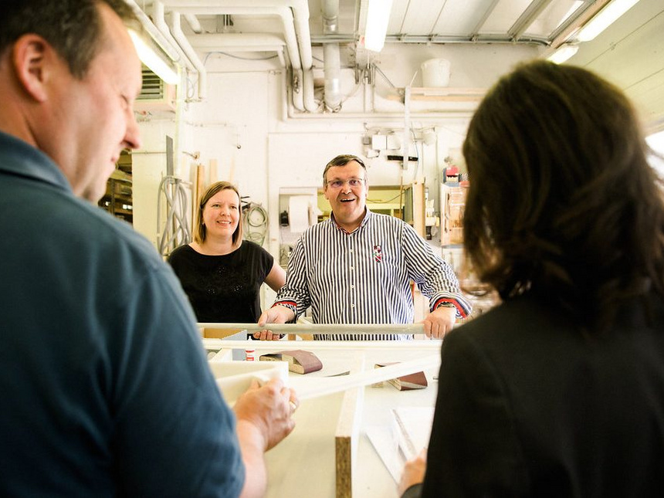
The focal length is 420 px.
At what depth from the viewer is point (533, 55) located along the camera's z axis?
4864 millimetres

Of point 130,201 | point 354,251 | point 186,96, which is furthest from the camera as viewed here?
point 130,201

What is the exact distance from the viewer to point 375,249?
2446mm

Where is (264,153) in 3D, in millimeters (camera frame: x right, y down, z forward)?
(-790, -1123, 4976)

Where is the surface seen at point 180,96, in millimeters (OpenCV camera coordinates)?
(-1494, -1500, 4208)

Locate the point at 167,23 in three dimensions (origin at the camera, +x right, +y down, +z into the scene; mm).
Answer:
(-1394, -1919, 3634)

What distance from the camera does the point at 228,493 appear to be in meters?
0.57

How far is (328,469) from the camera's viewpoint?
0.94 metres

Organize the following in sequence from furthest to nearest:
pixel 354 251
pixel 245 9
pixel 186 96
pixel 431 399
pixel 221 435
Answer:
1. pixel 186 96
2. pixel 245 9
3. pixel 354 251
4. pixel 431 399
5. pixel 221 435

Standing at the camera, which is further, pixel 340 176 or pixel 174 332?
pixel 340 176

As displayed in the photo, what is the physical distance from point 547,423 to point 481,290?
0.87ft

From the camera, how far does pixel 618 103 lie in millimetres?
592

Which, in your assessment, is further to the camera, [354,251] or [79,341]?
[354,251]

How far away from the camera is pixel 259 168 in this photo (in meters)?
4.97

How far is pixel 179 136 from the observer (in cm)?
423

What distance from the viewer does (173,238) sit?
4115 millimetres

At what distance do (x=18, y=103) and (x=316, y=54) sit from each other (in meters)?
4.83

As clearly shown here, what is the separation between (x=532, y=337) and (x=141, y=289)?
0.49m

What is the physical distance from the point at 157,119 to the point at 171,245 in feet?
4.57

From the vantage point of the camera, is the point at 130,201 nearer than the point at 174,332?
No

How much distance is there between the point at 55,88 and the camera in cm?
59

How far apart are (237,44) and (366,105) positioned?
156 cm

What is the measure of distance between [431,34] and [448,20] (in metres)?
0.33
